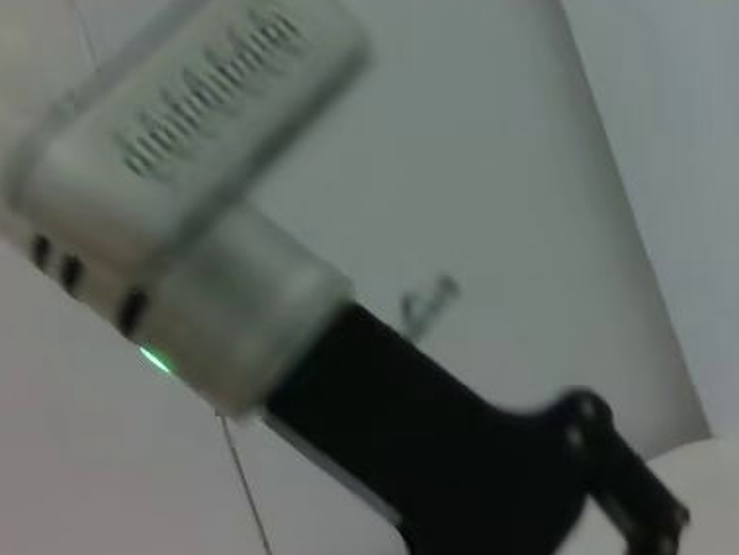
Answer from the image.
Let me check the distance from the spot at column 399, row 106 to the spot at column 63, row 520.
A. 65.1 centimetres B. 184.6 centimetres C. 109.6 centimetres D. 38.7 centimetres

D.

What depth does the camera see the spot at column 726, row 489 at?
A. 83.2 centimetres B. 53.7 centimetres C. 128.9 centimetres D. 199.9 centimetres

A.

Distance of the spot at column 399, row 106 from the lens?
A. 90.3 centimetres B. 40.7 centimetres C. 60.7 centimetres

A.

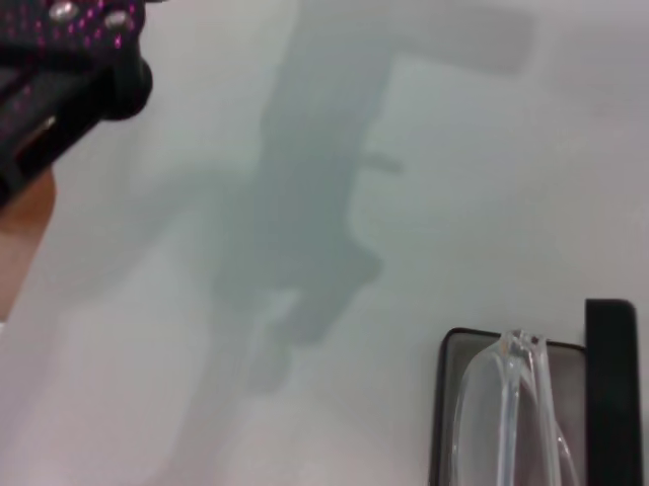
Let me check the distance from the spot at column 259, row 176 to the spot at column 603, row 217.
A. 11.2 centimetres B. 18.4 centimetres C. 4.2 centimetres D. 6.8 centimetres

B.

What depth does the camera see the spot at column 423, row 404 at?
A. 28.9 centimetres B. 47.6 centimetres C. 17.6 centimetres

A.

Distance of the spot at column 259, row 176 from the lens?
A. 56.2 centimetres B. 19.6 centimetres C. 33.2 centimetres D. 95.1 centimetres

C.

